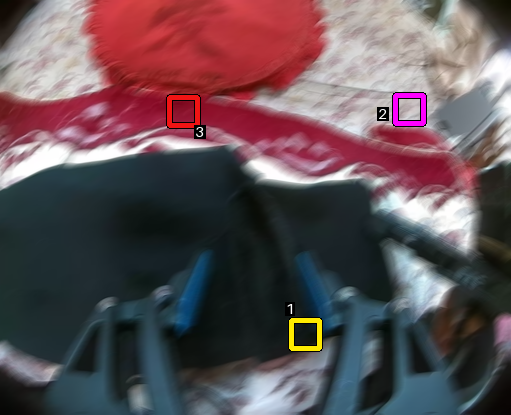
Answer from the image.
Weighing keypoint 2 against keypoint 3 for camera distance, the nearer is keypoint 3.
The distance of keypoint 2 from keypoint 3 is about 689 millimetres.
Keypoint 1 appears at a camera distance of 109 millimetres.
